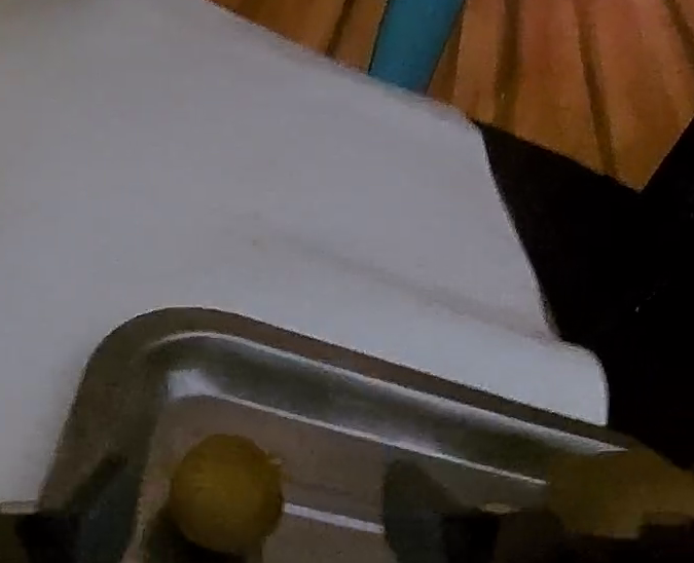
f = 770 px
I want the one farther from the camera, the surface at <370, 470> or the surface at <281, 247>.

the surface at <281, 247>

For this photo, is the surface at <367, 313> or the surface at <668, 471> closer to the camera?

the surface at <668, 471>

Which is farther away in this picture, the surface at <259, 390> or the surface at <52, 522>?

the surface at <259, 390>

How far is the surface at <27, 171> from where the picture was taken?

about 25.1 cm

